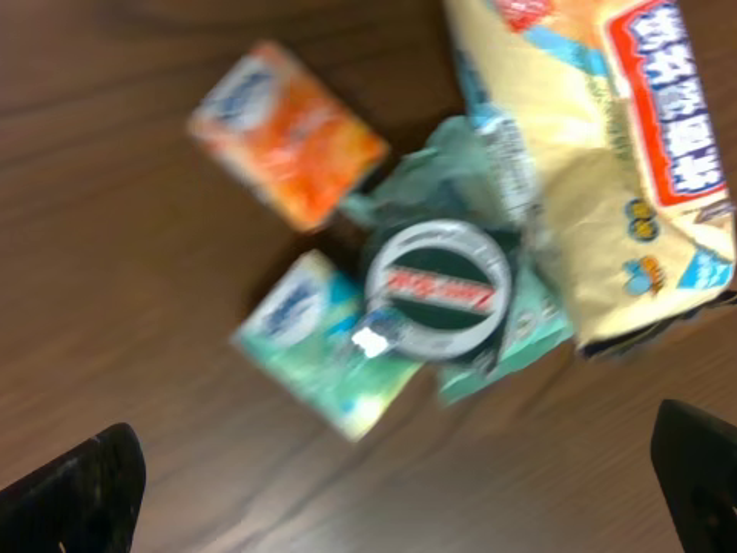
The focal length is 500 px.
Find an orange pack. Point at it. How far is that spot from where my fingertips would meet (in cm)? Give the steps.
Where the fingertips would meet: at (382, 457), depth ≈ 9.5 cm
Orange pack: at (274, 128), depth ≈ 22.1 cm
Forward = object depth - fingertip depth = 22.1 - 9.5 = 12.6 cm
Right of the fingertips ≈ -4.9 cm
Down from the fingertips ≈ -10.0 cm
Straight-line distance = √(forward² + right² + down²) = √(12.6² + (-4.9)² + (-10.0)²) = 16.8 cm
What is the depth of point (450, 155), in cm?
23.4
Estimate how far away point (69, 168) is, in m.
0.24
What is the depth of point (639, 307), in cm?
20.1
